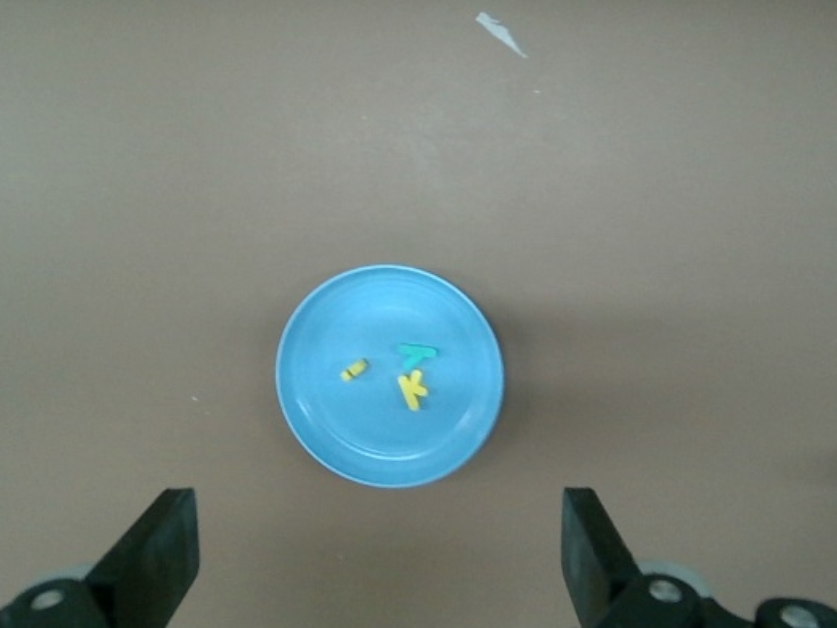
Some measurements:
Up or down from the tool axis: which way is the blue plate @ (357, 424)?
down

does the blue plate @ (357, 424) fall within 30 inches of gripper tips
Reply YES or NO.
YES

